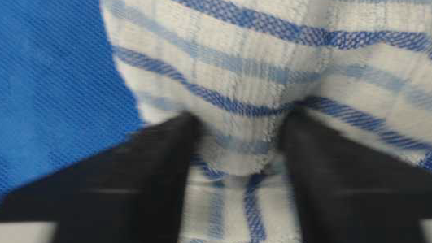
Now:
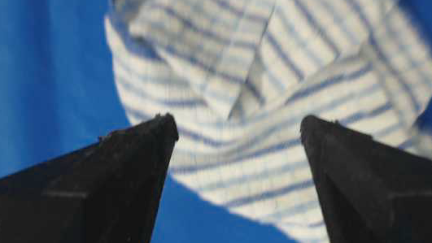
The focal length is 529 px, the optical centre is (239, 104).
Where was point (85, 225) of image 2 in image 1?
on the gripper
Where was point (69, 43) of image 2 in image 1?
out of view
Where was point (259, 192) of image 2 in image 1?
hidden
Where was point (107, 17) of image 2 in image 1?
out of view
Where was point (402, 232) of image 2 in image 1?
on the gripper
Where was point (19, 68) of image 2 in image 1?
out of view
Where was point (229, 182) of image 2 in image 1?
hidden
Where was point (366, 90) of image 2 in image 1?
out of view
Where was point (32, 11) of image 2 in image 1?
out of view
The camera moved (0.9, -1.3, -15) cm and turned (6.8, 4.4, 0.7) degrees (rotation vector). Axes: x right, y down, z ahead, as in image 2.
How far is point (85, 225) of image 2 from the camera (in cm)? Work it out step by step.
In image 1: it moves with the camera, so can't triangulate
Depth by eye ≈ 8.7 cm
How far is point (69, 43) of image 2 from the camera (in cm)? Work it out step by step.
In image 1: out of view, so can't triangulate
Depth by eye ≈ 33.2 cm
